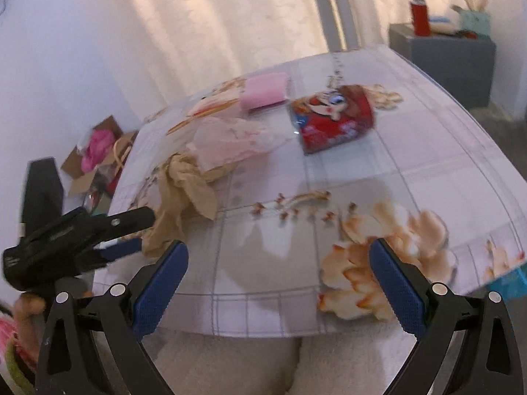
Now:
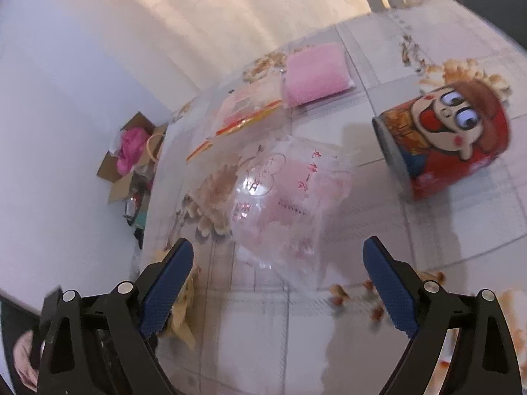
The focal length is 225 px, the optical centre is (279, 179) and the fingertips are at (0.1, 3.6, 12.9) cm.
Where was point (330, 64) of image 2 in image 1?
[273, 84]
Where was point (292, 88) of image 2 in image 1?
[246, 98]
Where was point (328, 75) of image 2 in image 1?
[270, 91]
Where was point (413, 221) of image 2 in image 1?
[310, 166]
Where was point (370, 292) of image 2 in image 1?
[278, 204]
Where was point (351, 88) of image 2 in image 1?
[286, 100]
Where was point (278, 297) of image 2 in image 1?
[218, 215]
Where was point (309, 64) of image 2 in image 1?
[259, 84]
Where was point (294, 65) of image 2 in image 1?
[250, 85]
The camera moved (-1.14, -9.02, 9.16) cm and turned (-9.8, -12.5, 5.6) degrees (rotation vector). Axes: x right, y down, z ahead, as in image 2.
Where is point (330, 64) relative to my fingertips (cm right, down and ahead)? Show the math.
Match in image 1: (273, 84)
Lens distortion: too large to triangulate
Depth by eye ≈ 23.6 cm
Right of the camera ≈ 6.1 cm
Down from the camera ≈ -13.6 cm
Offset = (right, down, depth) - fingertips = (6.1, -13.6, 23.6) - (0.1, 3.6, 12.9) = (6.0, -17.2, 10.7) cm
Would the fingertips close on that exact spot? no
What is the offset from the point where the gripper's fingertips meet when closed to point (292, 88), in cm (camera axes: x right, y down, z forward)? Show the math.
Match in image 1: (246, 98)
Lens distortion: small
With the camera's turn undone = (246, 98) rotated by (9.8, 12.5, -5.6) degrees = (284, 54)
Disparity in y = 54 - 88 = -34 px
Pixels from centre = 54 - 179 = -125 px
Depth = (focal length * move down - pixels from centre * move ahead) / disparity = (225 * (-9.02) - (-125) * 9.16) / (-34) = (-2029.5 - (-1145)) / (-34) = -884.5 / (-34) = 26.0 cm
Right of the camera ≈ 1.7 cm
Down from the camera ≈ -11.2 cm
Offset = (right, down, depth) - fingertips = (1.7, -11.2, 26.0) - (0.1, 3.6, 12.9) = (1.6, -14.8, 13.1) cm
Would the fingertips close on that exact spot? no
